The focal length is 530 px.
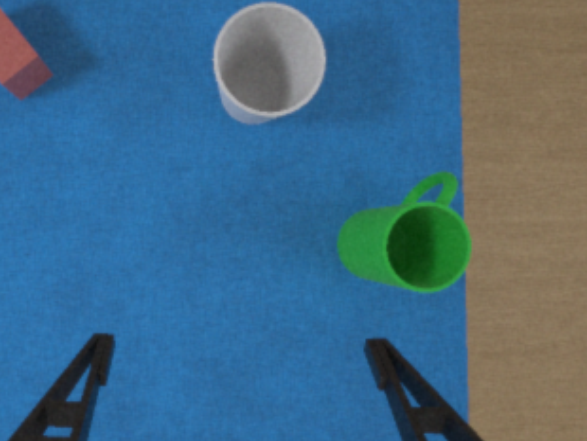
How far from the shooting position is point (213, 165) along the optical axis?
0.48 m

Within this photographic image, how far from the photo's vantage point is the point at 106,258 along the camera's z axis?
452mm

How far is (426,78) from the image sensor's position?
522 mm

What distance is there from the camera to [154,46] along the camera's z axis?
0.47 m

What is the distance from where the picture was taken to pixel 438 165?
0.52 meters

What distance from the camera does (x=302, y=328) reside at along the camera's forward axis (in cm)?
49.0

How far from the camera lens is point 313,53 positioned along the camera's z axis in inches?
16.50

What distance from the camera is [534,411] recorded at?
1335mm

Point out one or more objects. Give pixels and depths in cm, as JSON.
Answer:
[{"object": "mug", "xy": [413, 241], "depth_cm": 49.4}, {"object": "cup", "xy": [267, 63], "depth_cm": 48.2}]
